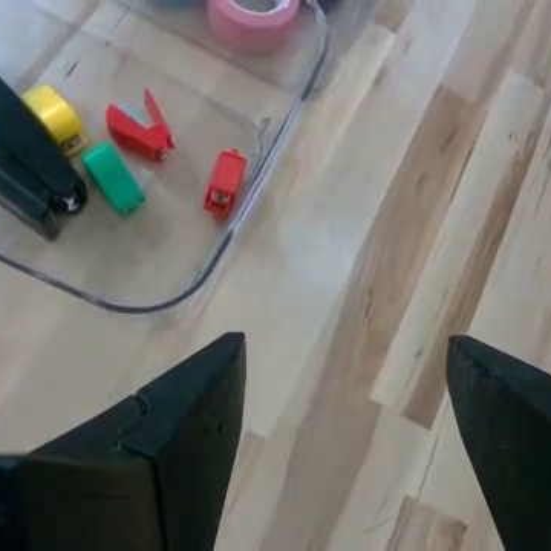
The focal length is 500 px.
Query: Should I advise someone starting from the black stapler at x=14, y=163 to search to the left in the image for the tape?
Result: no
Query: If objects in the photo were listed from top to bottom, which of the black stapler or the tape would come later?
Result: the black stapler
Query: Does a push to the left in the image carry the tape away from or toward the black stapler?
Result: toward
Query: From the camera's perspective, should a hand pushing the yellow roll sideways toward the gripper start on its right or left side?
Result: left
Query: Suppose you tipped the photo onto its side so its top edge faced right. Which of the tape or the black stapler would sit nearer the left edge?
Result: the black stapler
